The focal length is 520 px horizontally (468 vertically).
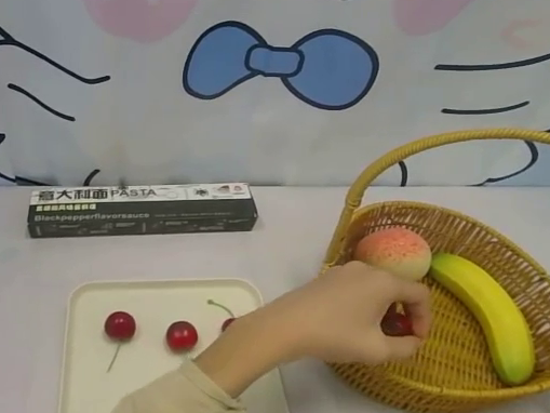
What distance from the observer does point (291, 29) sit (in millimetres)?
581

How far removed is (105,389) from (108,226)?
8.42 inches

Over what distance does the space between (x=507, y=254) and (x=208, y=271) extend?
32.7cm

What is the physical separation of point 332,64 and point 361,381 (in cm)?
36.6

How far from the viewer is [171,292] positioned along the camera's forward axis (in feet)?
1.93

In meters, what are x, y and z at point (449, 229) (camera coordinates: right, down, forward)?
(0.195, 0.029, 0.665)

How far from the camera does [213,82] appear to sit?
60.3cm

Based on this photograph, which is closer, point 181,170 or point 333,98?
point 333,98

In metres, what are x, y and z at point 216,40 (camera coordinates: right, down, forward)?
(-0.063, -0.198, 0.564)

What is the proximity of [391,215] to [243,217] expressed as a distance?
0.17 meters

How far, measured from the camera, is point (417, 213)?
2.185 ft

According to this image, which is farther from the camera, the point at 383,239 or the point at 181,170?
the point at 181,170

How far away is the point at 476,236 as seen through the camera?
0.66m

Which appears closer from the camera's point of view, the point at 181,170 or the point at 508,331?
the point at 508,331

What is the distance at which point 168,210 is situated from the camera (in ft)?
2.09

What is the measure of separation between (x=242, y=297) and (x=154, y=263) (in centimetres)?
11.4

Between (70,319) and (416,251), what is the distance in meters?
0.38

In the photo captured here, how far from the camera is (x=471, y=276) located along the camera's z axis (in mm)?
643

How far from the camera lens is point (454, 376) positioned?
1.900 feet

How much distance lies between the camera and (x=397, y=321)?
47.2 centimetres

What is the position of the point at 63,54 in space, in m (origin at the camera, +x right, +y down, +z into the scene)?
(-0.225, -0.181, 0.530)
